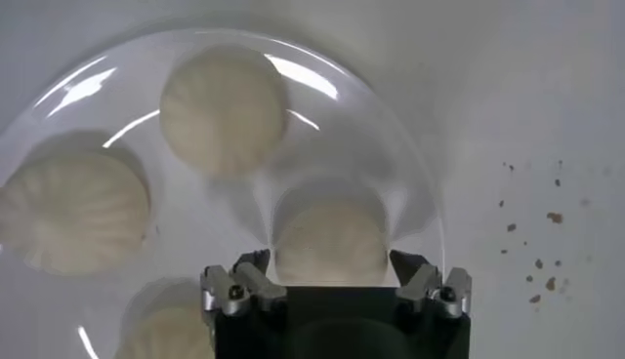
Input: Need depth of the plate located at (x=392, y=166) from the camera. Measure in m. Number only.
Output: 0.238
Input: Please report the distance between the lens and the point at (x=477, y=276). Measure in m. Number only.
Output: 0.261
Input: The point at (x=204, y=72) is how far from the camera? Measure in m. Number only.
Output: 0.210
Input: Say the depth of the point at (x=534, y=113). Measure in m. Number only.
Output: 0.267
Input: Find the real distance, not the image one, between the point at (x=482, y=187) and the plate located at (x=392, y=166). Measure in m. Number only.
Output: 0.086
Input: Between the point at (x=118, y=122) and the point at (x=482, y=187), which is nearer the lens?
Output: point at (x=118, y=122)
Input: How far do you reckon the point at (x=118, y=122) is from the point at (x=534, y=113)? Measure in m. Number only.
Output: 0.322
